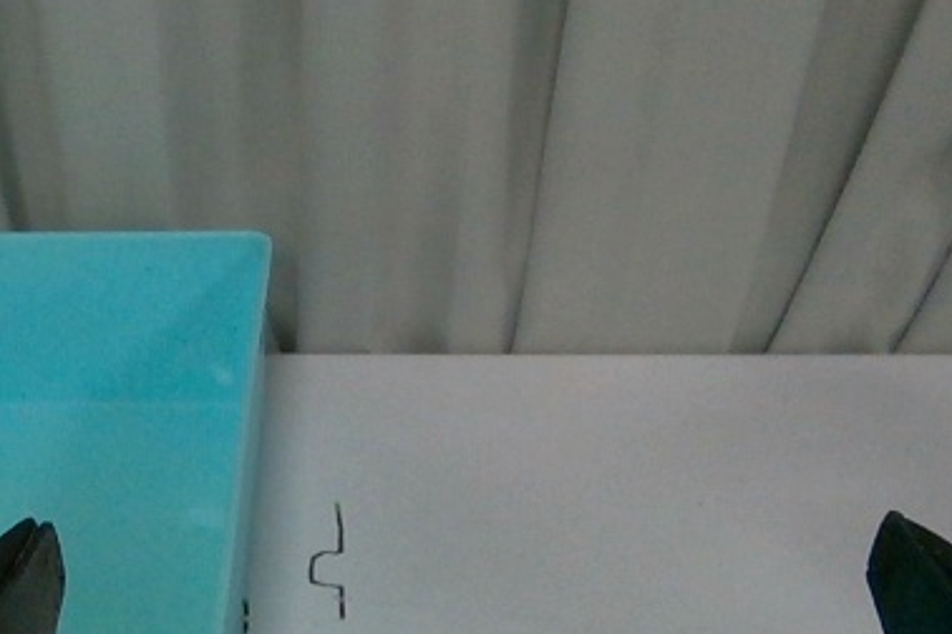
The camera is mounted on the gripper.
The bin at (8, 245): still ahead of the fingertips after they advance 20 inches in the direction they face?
No
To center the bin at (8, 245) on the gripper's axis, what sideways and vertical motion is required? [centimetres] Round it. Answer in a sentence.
To center the bin at (8, 245) on the tool axis, the gripper moves 18 centimetres left and 15 centimetres down.
